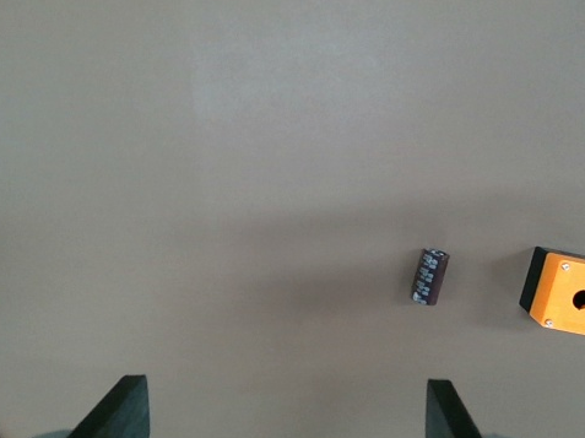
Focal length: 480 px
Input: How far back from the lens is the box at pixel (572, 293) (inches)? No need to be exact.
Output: 19 in
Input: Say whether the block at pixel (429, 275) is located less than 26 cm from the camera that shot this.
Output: nope
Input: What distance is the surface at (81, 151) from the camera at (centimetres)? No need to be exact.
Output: 56 cm
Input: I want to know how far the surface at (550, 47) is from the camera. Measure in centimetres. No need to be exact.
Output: 51 cm
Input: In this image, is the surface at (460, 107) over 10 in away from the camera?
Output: yep
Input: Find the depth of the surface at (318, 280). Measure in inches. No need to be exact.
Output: 23 in
